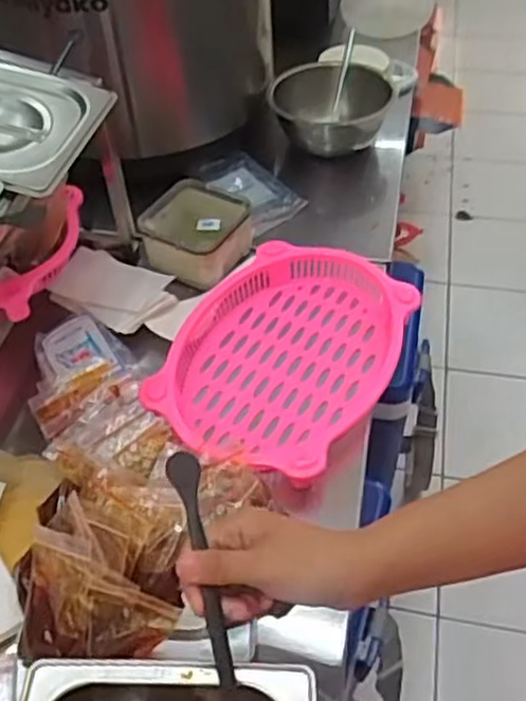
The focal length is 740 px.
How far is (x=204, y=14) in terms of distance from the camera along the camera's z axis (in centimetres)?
88.1

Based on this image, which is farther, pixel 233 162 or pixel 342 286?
pixel 233 162

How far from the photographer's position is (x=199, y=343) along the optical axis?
0.78 meters

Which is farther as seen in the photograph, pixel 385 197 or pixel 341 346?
pixel 385 197

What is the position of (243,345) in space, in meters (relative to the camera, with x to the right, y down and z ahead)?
(-0.020, -0.006, 0.782)

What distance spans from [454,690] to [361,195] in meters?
0.85

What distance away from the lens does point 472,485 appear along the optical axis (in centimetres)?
49.2

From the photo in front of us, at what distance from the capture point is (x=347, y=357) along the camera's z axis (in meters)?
0.76

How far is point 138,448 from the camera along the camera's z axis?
0.64 meters

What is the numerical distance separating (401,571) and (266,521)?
8.9 cm

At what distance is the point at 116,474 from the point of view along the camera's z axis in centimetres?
59.9

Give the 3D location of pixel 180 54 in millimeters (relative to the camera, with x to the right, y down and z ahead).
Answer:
(-108, -389, 942)

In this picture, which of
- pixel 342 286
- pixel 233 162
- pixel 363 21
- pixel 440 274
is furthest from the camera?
pixel 440 274

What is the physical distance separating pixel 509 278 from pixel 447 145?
54.1 cm

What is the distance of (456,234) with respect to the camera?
6.917 ft

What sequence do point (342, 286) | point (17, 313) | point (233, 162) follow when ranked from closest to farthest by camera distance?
point (17, 313) < point (342, 286) < point (233, 162)

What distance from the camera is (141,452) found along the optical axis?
641mm

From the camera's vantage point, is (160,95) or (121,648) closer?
(121,648)

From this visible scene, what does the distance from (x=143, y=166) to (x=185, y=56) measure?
6.31 inches

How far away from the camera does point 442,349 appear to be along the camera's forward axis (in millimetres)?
1851

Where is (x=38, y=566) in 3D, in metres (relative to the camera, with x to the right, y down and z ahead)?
(-0.169, 0.161, 0.579)

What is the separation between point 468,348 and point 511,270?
327 millimetres

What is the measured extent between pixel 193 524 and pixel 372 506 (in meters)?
0.59
